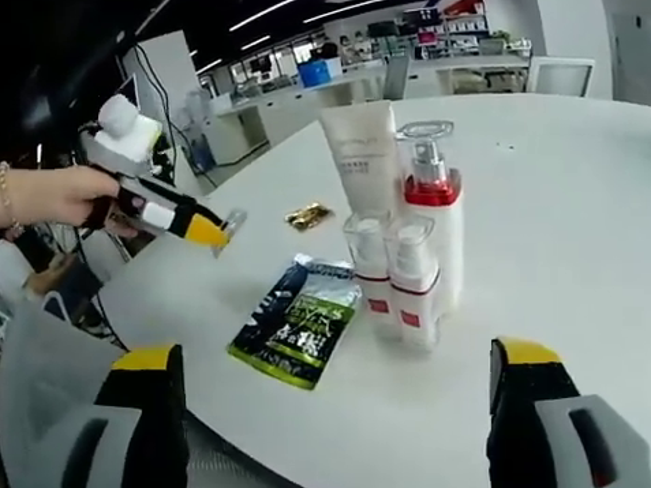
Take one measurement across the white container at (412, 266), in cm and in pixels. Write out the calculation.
Real size ≈ 3.1 cm
Opposite edges: (390, 284), (438, 282)
Size in the image = sqrt((438 - 390)^2 + (284 - 282)^2) = 48 px
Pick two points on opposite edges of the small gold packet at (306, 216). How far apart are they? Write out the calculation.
Real size ≈ 6.4 cm
Opposite edges: (291, 224), (327, 208)
Size in the image = sqrt((327 - 291)^2 + (224 - 208)^2) = 39 px
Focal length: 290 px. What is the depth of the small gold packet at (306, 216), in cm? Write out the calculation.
Distance = focal length * real size / size in the image = 290 * 6.4 / 39 = 47.6 cm
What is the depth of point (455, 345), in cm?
20.8
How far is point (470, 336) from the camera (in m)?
0.210
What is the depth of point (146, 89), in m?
3.320
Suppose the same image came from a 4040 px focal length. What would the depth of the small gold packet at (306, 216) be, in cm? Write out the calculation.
Distance = focal length * real size / size in the image = 4040 * 6.4 / 39 = 663.0 cm
